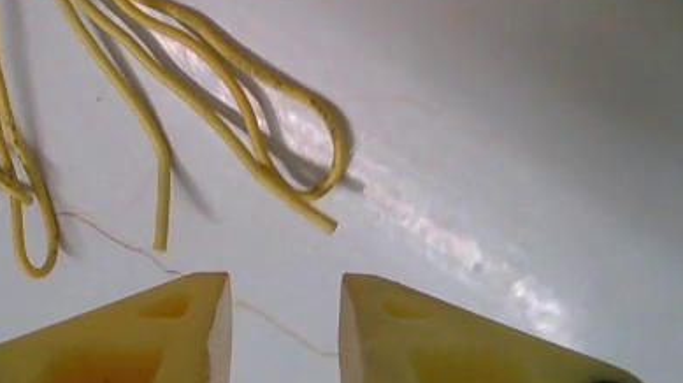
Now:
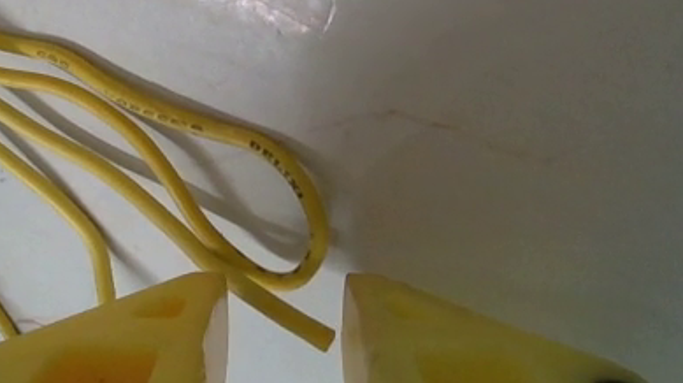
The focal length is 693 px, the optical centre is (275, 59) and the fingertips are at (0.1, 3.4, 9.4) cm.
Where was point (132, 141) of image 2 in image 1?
[230, 87]
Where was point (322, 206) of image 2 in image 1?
[347, 150]
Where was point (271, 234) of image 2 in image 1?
[301, 165]
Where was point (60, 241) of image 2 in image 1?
[131, 153]
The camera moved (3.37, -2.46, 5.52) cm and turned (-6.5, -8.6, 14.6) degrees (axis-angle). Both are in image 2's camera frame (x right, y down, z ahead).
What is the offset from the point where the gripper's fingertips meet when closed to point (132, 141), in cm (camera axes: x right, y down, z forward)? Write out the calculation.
Match in image 1: (230, 87)
Lens distortion: small
Corrected for the turn = (230, 87) rotated by (6.5, 8.6, -14.6) degrees = (332, 6)
Disparity in x = 332 − 132 = 200 px
Pixels from centre = 332 − 275 = 57 px
Depth = (focal length × move right − pixels from centre × move ahead) ÷ disparity = (693 × 3.37 − 57 × 5.52) ÷ 200 = (2335.41 − 314.64) ÷ 200 = 2020.77 ÷ 200 = 10.1 cm
Right of the camera = (x − centre x) × depth ÷ focal length = (132 − 275) × 10.1 ÷ 693 = -2.1 cm
Down from the camera = (y − centre y) × depth ÷ focal length = (141 − 59) × 10.1 ÷ 693 = 1.2 cm
From the fingertips = (right, down, depth) − fingertips = (-2.1, 1.2, 10.1) − (0.1, 3.4, 9.4) = (-2.2, -2.2, 0.7) cm
Between the fingers? no
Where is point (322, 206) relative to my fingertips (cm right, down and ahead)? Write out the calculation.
Match in image 1: (347, 150)
Lens distortion: small
Corrected for the turn = (347, 150) rotated by (6.5, 8.6, -14.6) degrees = (464, 38)
Disparity in y = 38 − 206 = -168 px
Pixels from centre = 38 − 59 = -21 px
Depth = (focal length × move down − pixels from centre × move ahead) ÷ disparity = (693 × (-2.46) − (-21) × 5.52) ÷ (-168) = (-1704.78 − (-115.92)) ÷ (-168) = -1588.86 ÷ (-168) = 9.5 cm
Right of the camera = (x − centre x) × depth ÷ focal length = (322 − 275) × 9.5 ÷ 693 = 0.6 cm
Down from the camera = (y − centre y) × depth ÷ focal length = (206 − 59) × 9.5 ÷ 693 = 2.0 cm
From the fingertips = (right, down, depth) − fingertips = (0.6, 2.0, 9.5) − (0.1, 3.4, 9.4) = (0.5, -1.4, 0.1) cm
Between the fingers? maybe
